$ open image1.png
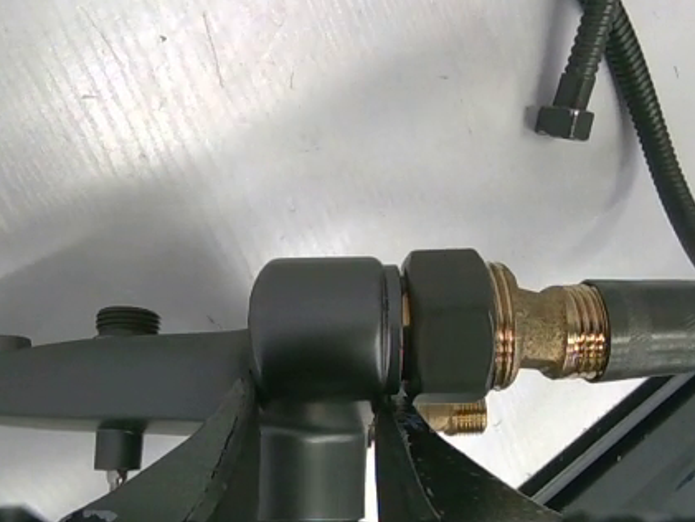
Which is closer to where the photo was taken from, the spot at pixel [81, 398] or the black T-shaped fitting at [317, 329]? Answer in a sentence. I'd say the black T-shaped fitting at [317, 329].
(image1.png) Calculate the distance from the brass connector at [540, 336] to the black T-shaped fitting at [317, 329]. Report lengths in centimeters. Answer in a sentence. I get 5.0 cm.
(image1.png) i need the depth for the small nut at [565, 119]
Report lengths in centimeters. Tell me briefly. Roughly 29.5 cm.
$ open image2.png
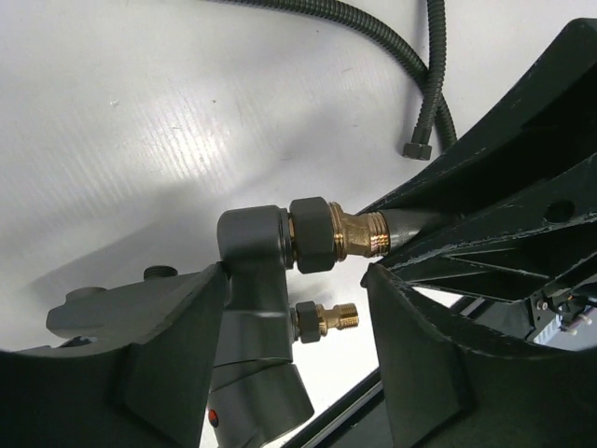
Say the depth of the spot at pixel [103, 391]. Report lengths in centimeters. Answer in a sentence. That's 5.9 cm.
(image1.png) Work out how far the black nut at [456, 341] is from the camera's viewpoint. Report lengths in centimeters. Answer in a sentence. The camera is 12.7 cm from the black nut at [456, 341].
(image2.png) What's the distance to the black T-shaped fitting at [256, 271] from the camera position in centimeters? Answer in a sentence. I'd estimate 15.2 cm.
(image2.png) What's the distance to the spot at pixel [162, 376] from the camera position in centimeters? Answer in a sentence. That's 8.4 cm.
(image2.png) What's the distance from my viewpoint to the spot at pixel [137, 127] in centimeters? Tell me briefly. 22.6 cm.
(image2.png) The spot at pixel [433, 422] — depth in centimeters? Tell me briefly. 7.7 cm from the camera.
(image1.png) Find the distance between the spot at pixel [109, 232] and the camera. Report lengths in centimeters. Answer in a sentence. I'd say 22.1 cm.
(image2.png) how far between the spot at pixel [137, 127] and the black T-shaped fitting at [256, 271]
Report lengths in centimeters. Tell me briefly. Roughly 13.7 cm in a straight line.
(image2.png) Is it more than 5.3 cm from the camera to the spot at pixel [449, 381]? Yes
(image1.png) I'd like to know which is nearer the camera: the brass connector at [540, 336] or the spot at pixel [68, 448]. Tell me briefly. The brass connector at [540, 336].
